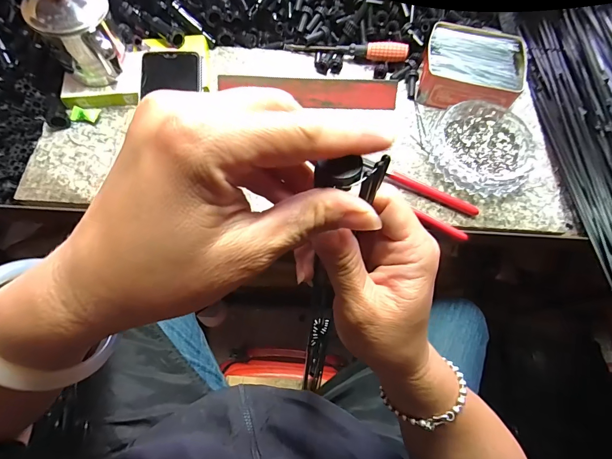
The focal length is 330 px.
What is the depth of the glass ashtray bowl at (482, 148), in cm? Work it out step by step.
Opposite edges: (430, 149), (534, 149)
Physical size ~ 12.7 cm
Apparent size = 534 - 430 = 104 px
Distance = focal length * physical size / apparent size = 330 * 12.7 / 104 = 40.3 cm
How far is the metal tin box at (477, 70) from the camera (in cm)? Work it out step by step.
Opposite edges: (422, 64), (526, 64)
Physical size ~ 13.8 cm
Apparent size = 526 - 422 = 104 px
Distance = focal length * physical size / apparent size = 330 * 13.8 / 104 = 43.8 cm
